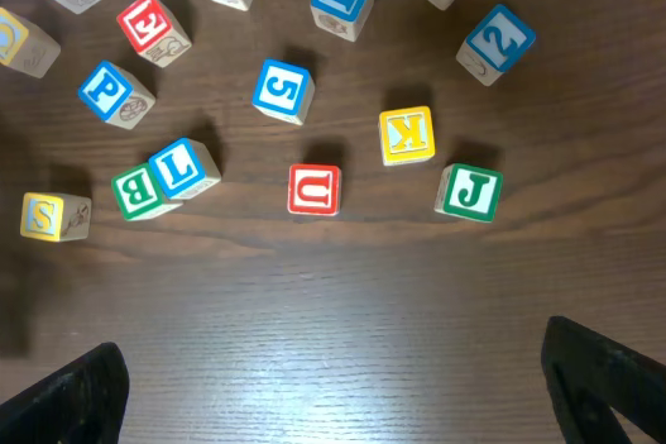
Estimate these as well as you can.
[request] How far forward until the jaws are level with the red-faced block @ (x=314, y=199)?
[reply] ~16.2cm
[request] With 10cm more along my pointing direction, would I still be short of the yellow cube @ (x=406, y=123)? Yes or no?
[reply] Yes
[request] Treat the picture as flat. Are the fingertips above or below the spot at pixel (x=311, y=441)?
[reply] Above
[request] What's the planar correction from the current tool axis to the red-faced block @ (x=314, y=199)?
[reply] 0.4cm left, then 2.5cm down
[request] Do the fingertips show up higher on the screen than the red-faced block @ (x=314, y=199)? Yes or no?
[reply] No
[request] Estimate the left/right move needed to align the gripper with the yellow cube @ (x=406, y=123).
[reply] 5.0cm right
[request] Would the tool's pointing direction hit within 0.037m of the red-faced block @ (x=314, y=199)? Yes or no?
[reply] Yes
